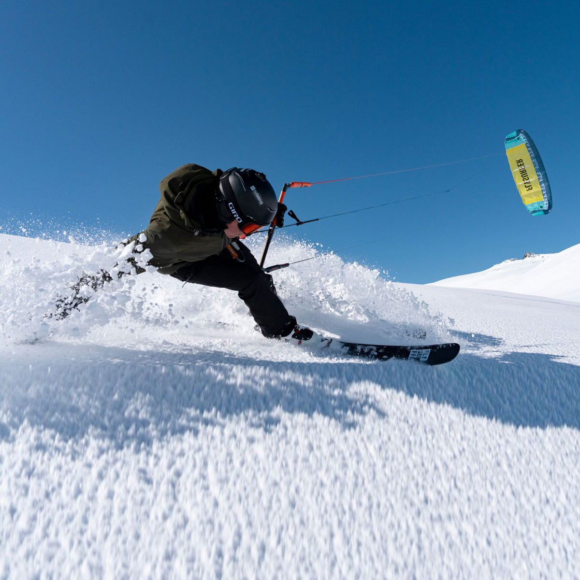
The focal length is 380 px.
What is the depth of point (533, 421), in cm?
120.5
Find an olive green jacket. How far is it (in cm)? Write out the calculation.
Pixel: (178, 225)
Edge pixels: (172, 272), (191, 163)
Size in pixels = √((191 - 172)² + (272 - 163)²) = 111 px
Real size ≈ 50.5 cm
Depth = focal length · real size / size in pixels = 380 · 50.5 / 111 = 172.9 cm
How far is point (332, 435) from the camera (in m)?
1.089
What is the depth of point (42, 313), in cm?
159.1
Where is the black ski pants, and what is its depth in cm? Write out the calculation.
Pixel: (244, 286)
Edge pixels: (201, 260), (295, 324)
Size in pixels = √((295 - 201)² + (324 - 260)²) = 114 px
Real size ≈ 61.2 cm
Depth = focal length · real size / size in pixels = 380 · 61.2 / 114 = 204.0 cm
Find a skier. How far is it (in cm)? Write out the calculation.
Pixel: (215, 238)
Edge pixels: (172, 174), (297, 341)
Size in pixels = √((297 - 172)² + (341 - 174)²) = 209 px
Real size ≈ 97.6 cm
Depth = focal length · real size / size in pixels = 380 · 97.6 / 209 = 177.5 cm
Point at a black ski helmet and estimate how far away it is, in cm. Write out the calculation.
Pixel: (246, 197)
Edge pixels: (219, 180), (275, 216)
Size in pixels = √((275 - 219)² + (216 - 180)²) = 67 px
Real size ≈ 30.4 cm
Depth = focal length · real size / size in pixels = 380 · 30.4 / 67 = 172.4 cm
